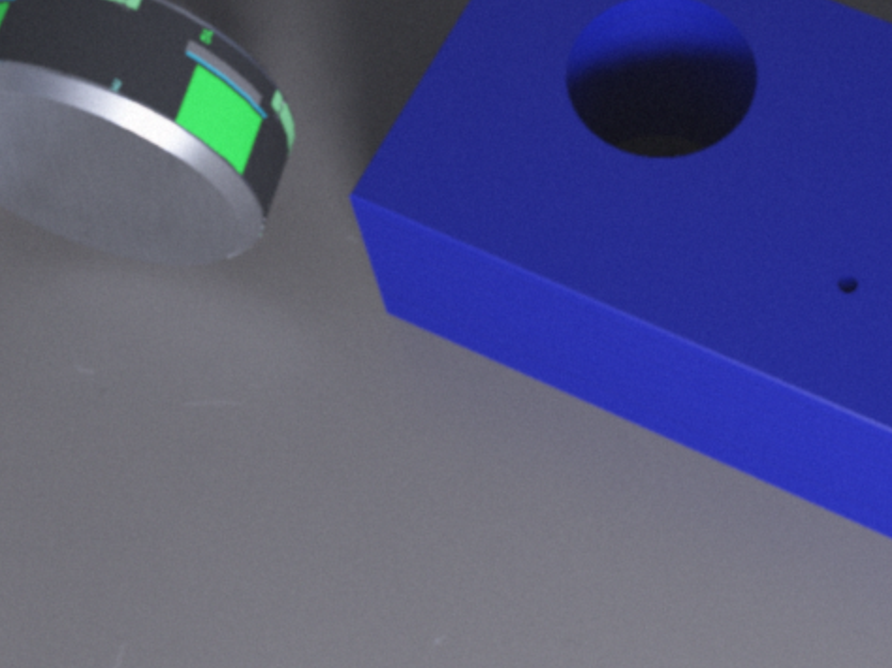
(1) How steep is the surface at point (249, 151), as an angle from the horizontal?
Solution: 74°
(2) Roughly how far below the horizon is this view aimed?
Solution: 64°
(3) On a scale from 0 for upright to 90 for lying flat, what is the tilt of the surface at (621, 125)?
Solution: 0°
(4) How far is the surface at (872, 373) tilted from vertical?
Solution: 90°
